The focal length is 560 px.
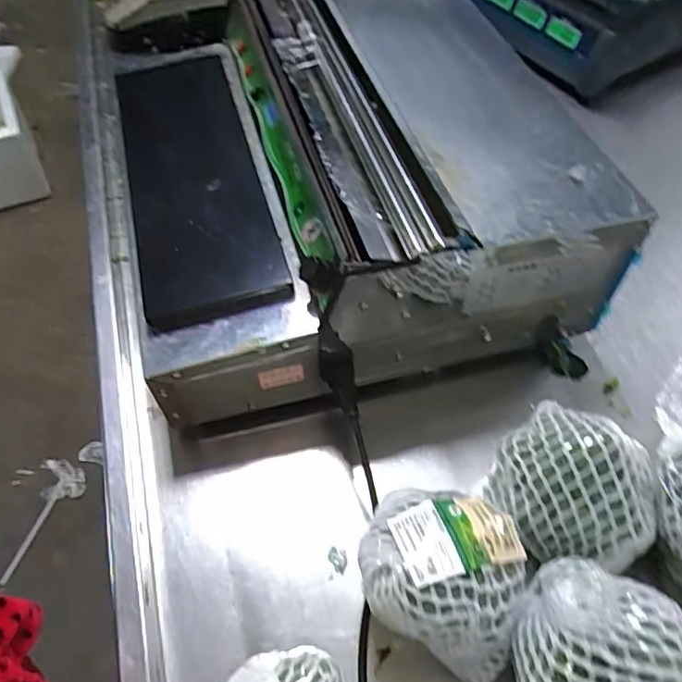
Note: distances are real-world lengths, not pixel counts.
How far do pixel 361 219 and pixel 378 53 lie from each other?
35.4 cm

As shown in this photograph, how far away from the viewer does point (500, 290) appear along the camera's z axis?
489 mm

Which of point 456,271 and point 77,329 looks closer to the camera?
point 456,271

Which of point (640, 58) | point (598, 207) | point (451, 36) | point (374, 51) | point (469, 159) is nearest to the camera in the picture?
point (598, 207)

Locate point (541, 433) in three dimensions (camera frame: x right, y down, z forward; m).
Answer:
(0.163, 0.075, 0.443)

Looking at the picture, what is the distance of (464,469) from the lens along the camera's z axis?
1.791 ft

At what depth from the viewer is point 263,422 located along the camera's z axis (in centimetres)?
52.9

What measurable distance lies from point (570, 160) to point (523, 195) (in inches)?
3.06

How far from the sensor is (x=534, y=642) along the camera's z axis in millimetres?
344

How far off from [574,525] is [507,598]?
0.087 meters

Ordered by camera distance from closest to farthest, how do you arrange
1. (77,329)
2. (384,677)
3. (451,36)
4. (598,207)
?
(384,677)
(598,207)
(451,36)
(77,329)

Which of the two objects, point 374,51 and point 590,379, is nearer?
point 590,379

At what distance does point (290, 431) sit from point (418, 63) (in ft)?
1.479

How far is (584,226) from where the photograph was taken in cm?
46.6

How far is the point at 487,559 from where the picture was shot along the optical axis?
0.356 m

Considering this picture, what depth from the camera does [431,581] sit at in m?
0.343

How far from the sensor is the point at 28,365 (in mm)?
1380

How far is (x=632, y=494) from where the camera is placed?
1.313 feet

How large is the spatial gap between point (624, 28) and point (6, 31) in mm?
1959

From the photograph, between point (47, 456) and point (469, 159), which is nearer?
point (469, 159)

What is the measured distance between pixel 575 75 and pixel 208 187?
26.18 inches

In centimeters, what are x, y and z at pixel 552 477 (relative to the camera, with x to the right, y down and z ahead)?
(16.1, 10.4, 41.0)

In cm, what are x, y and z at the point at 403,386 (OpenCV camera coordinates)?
(6.4, 4.8, 57.4)
